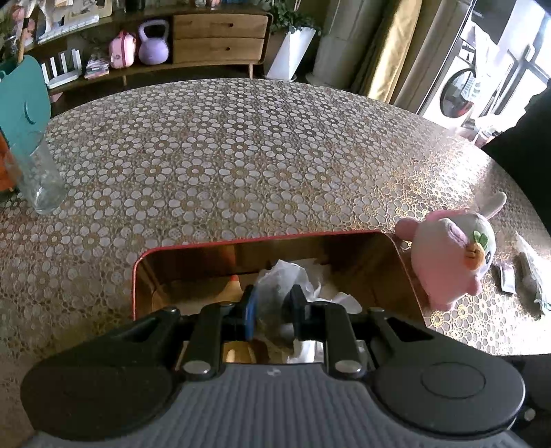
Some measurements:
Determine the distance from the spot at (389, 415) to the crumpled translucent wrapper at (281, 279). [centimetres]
Estimated: 10 cm.
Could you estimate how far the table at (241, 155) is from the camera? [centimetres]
Estimated at 29 cm.
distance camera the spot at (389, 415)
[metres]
Depth: 0.04 m.
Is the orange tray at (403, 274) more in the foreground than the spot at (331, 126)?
yes
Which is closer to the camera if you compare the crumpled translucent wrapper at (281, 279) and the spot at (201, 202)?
The crumpled translucent wrapper at (281, 279), it seems.
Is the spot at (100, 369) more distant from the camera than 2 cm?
yes
